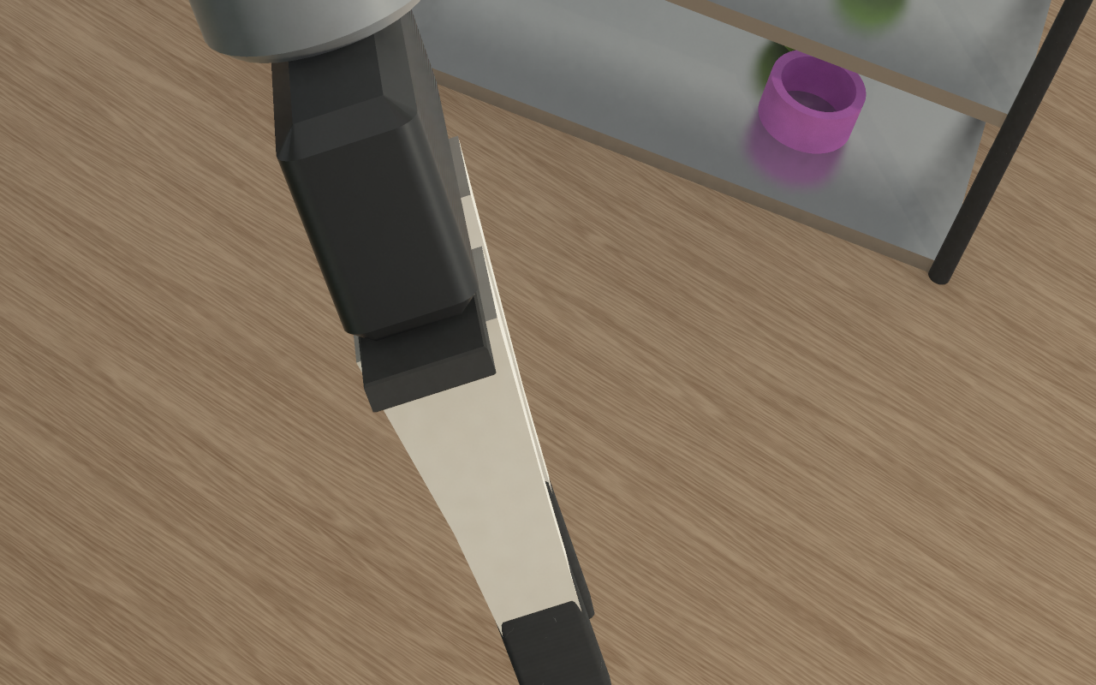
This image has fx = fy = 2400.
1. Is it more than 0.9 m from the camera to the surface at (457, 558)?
Yes.
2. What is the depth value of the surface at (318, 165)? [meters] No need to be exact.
Around 0.4 m.
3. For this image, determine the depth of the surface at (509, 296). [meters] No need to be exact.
Around 2.2 m.
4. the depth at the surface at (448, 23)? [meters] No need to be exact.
Around 2.3 m.
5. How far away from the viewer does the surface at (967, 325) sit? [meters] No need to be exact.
Around 2.3 m.
